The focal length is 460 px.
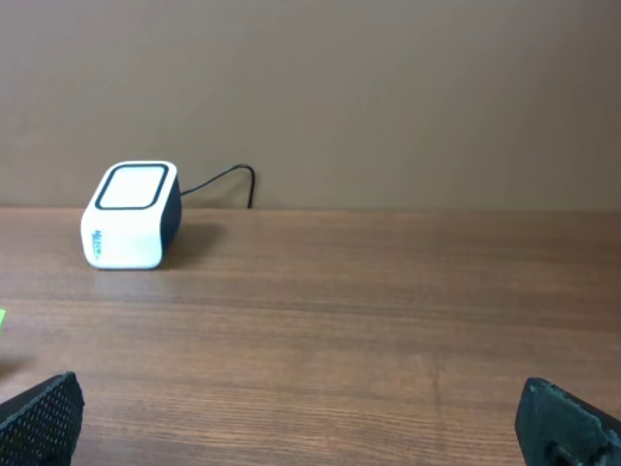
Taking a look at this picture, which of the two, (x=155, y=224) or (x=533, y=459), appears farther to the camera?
(x=155, y=224)

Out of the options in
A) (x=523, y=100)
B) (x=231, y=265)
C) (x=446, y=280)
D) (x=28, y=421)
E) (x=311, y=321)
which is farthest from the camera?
(x=523, y=100)

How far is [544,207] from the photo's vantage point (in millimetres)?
608

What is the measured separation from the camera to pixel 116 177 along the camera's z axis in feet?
1.737

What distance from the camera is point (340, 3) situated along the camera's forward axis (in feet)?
1.698

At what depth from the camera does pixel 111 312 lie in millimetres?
427

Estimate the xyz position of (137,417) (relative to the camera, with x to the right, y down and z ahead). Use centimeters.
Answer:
(-12.2, 13.1, 31.6)

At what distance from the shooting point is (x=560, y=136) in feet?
1.853

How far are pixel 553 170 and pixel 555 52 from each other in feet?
0.472

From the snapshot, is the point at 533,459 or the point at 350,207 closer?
the point at 533,459

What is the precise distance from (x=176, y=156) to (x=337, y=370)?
39.5 centimetres

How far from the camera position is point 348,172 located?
0.609 metres

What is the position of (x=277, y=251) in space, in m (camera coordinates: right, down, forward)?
(-0.038, 0.021, 0.527)

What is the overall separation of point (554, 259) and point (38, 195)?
0.697m

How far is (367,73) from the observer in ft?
1.802

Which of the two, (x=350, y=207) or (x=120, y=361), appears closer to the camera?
(x=120, y=361)

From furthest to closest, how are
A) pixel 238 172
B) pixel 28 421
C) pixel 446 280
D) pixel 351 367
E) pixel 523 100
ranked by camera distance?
1. pixel 238 172
2. pixel 523 100
3. pixel 446 280
4. pixel 351 367
5. pixel 28 421

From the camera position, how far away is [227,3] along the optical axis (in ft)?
1.730

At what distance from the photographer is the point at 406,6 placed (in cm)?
51.3

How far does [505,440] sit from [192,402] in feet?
0.709

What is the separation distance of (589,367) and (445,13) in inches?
15.42

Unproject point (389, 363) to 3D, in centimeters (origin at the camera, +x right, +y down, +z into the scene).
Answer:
(6.3, 10.3, 36.1)

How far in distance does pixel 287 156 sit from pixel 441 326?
312mm
